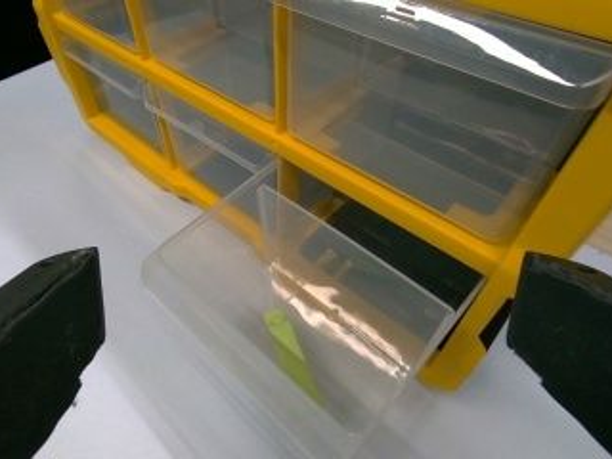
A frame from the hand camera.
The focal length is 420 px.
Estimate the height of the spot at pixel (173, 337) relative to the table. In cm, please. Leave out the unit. 0.0
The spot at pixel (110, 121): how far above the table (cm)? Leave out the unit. 2.4
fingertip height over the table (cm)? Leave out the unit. 16.3
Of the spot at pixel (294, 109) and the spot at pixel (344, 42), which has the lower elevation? spot at pixel (294, 109)
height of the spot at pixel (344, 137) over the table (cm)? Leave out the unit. 13.5
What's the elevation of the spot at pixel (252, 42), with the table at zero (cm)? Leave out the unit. 16.1
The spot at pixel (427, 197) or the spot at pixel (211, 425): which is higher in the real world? spot at pixel (427, 197)
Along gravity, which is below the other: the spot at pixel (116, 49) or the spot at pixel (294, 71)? spot at pixel (116, 49)
